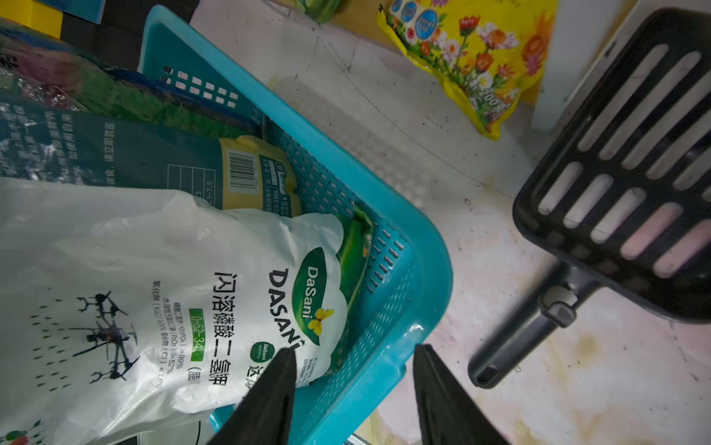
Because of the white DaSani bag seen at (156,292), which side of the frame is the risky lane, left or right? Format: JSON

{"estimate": "left"}

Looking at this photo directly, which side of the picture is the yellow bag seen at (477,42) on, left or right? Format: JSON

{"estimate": "right"}

